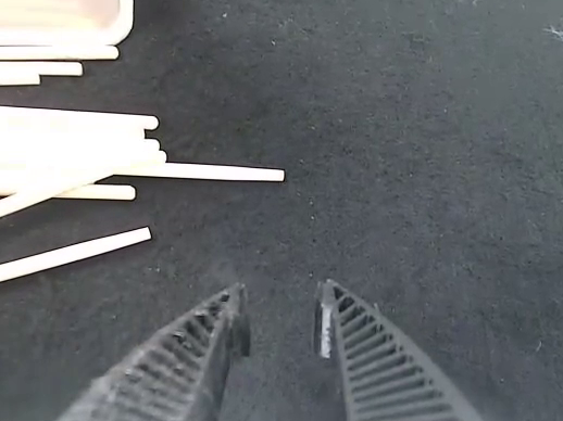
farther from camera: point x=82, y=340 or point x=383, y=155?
Point x=383, y=155, by depth.
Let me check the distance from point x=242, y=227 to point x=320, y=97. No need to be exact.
I'd say 3 inches.
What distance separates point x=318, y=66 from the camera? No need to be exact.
I'd say 10 inches.
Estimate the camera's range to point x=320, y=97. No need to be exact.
I'd say 10 inches.
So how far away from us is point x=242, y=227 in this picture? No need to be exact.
The camera is 9 inches from point x=242, y=227.
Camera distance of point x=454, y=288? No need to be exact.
It's roughly 9 inches from the lens.
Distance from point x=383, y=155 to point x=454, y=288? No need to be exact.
Estimated: 3 inches.
